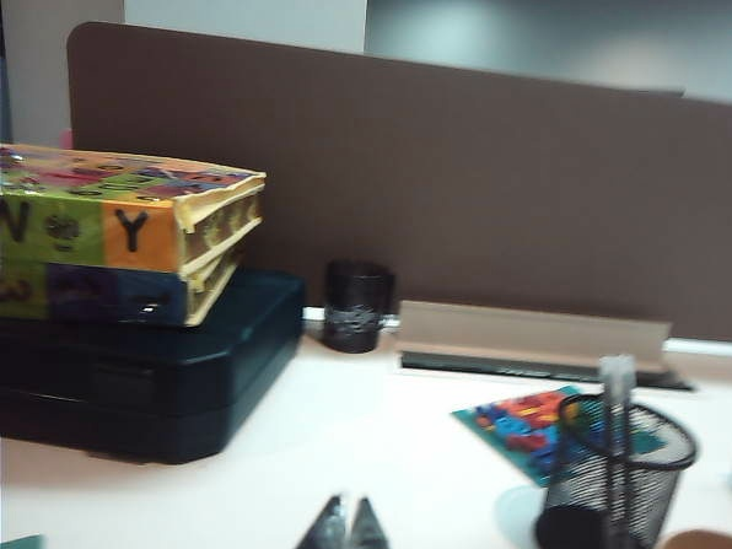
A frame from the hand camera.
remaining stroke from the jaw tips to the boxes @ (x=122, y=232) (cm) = 31.6
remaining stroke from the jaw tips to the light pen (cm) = 24.0
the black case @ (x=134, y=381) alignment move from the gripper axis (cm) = 19.1 to the left / 17.5 down
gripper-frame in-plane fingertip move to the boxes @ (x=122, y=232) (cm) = 20.0 to the left / 7.9 down
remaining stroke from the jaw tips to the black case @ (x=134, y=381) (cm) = 26.4
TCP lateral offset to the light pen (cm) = 15.6 to the right
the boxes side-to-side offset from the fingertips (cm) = 20.0 to the left
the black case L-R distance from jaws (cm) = 19.1 to the left
